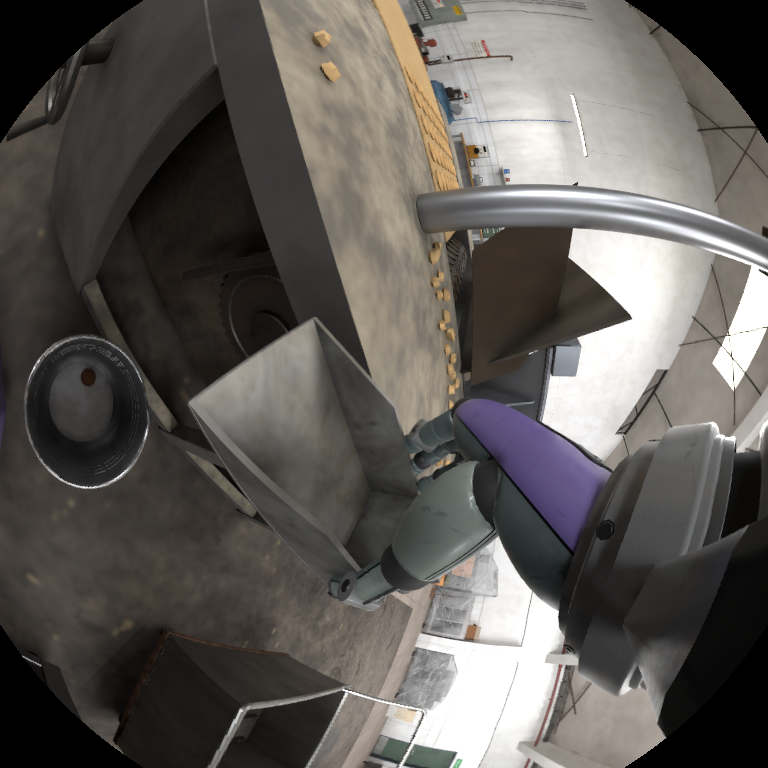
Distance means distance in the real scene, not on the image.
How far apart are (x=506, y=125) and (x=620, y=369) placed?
652.7cm

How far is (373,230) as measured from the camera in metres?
0.210

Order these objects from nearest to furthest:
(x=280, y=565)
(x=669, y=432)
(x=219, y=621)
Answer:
(x=669, y=432), (x=219, y=621), (x=280, y=565)

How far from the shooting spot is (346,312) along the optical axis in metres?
0.184

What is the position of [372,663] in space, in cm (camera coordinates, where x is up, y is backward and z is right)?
(-374.9, -228.1, -15.4)

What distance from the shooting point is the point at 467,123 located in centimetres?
346.6

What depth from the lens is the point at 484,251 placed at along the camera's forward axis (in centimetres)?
43.0

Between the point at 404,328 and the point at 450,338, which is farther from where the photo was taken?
the point at 450,338

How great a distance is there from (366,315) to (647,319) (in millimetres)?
7869

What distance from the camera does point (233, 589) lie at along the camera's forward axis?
880 mm

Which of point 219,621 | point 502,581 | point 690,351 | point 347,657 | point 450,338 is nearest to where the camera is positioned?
point 450,338

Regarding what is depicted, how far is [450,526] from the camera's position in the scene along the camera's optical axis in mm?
72

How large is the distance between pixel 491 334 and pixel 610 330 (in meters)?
7.083

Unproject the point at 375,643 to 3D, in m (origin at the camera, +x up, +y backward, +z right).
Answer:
(-3.310, -2.364, -0.108)

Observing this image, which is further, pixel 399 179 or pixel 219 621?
pixel 219 621

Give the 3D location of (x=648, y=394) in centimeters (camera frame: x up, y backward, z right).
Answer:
(-32.2, -556.8, 810.9)

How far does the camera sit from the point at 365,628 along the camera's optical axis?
211.8cm

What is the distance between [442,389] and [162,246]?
841 mm

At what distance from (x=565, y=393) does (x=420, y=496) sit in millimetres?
8272

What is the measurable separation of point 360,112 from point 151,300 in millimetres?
891

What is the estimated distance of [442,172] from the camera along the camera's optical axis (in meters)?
0.570

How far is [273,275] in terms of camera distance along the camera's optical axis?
42.6 cm

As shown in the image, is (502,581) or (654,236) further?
(502,581)
